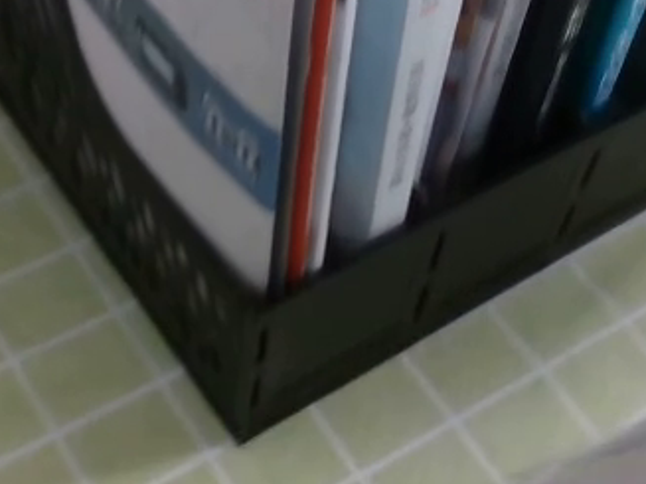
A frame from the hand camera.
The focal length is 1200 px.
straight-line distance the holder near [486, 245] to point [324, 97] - 18 centimetres
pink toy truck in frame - NO
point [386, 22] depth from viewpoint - 34 centimetres
